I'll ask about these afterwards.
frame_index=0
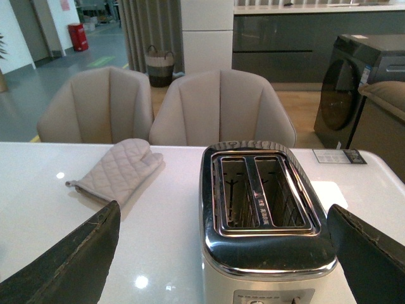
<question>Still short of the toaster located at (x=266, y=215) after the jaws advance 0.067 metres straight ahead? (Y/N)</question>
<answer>Y</answer>
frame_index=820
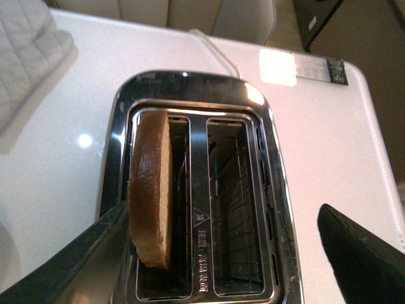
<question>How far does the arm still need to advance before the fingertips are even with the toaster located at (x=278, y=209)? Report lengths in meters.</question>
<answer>0.095</answer>
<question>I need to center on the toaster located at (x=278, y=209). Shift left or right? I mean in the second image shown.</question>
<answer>right</answer>
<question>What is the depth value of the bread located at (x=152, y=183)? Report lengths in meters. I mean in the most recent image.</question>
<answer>0.152</answer>
